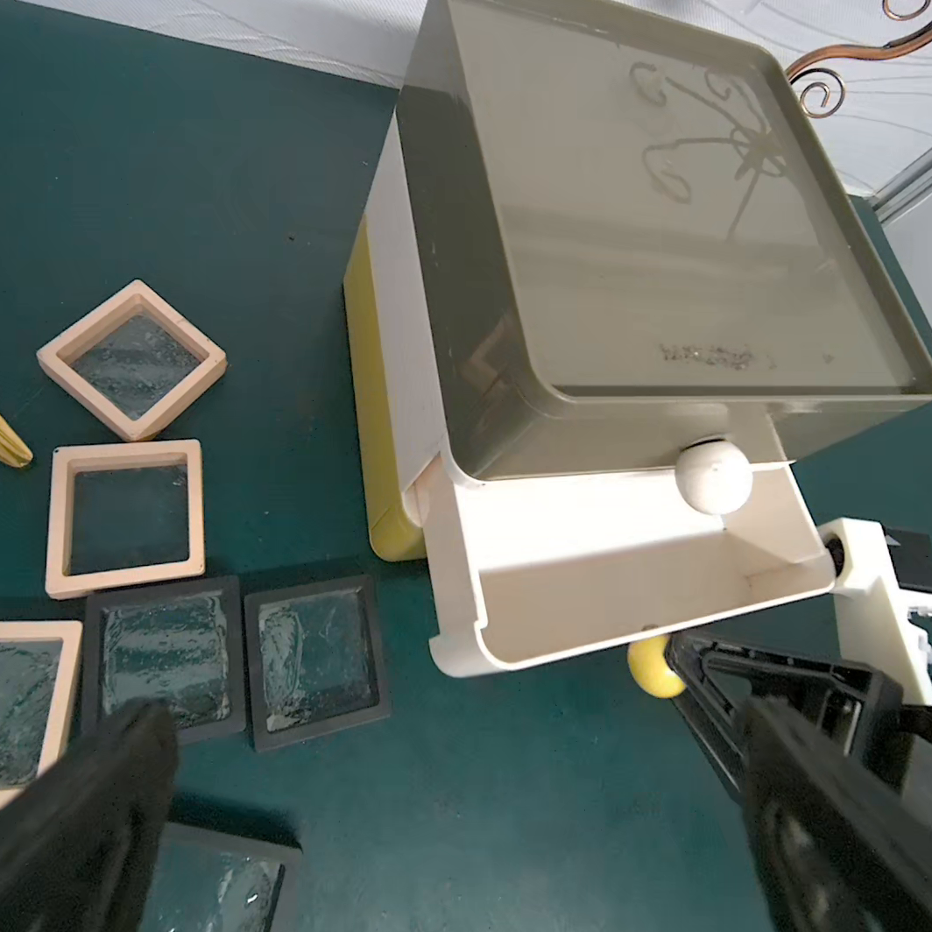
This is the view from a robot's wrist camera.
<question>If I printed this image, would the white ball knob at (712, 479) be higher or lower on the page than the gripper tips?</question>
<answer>higher</answer>
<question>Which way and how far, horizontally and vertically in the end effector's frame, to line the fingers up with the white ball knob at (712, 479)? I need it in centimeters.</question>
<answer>right: 9.6; down: 3.5</answer>
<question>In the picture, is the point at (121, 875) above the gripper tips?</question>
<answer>no</answer>
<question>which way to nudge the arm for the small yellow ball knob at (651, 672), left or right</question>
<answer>right</answer>
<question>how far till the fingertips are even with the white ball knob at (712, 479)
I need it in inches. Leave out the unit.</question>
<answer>4.9</answer>
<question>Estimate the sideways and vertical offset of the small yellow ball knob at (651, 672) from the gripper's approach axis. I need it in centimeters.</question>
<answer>right: 8.7; down: 13.1</answer>
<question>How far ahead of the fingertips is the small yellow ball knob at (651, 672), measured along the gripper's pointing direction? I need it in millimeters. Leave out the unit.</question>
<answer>124</answer>
